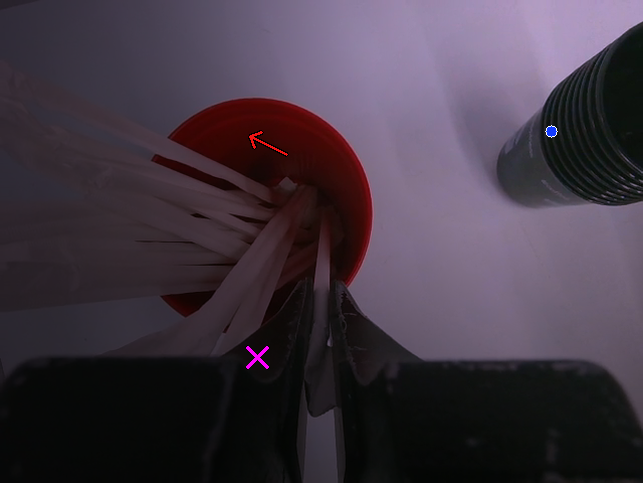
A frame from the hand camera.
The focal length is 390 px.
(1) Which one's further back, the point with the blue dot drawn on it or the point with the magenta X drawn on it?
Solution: The point with the blue dot drawn on it is further away.
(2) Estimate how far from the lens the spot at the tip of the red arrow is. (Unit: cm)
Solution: It's about 21.6 cm away.
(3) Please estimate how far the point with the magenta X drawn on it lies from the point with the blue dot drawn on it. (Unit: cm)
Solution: Just about 23.0 cm.
